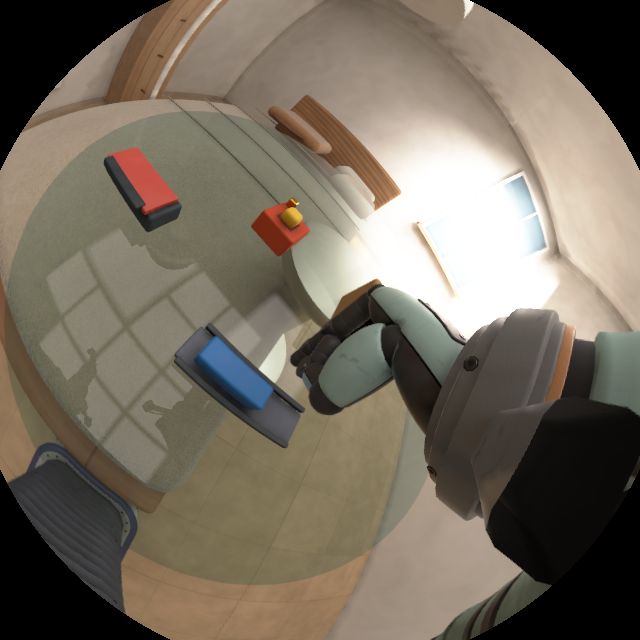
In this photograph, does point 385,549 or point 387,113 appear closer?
point 385,549

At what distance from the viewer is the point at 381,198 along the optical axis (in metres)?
1.936

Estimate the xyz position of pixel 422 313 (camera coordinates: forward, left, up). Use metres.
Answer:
(0.075, -0.039, 0.002)

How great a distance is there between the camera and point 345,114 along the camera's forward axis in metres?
1.694

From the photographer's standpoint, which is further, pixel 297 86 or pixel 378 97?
pixel 297 86

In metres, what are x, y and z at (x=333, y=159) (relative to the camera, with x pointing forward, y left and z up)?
(1.818, -0.144, 1.710)

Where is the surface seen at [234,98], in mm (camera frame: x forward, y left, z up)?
(1741, 1281, 3319)

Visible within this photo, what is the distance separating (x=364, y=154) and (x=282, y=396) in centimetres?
234.0

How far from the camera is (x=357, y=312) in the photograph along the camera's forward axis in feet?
0.403

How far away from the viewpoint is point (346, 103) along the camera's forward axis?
1585mm

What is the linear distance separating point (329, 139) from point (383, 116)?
2.586 feet

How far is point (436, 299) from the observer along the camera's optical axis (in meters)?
2.856

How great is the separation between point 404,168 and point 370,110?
0.853 m

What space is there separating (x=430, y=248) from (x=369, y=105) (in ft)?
6.605

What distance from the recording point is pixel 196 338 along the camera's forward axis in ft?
0.704

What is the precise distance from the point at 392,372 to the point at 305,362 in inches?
2.32

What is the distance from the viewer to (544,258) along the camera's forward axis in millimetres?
1686

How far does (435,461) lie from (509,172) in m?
3.143

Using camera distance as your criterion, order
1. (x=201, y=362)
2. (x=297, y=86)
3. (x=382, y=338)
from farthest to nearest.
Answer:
(x=297, y=86)
(x=201, y=362)
(x=382, y=338)

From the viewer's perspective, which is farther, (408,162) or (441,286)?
(441,286)

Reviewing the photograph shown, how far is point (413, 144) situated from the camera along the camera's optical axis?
1.697 meters

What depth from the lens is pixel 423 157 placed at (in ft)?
5.763

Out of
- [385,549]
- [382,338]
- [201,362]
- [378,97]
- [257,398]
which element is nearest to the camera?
[382,338]
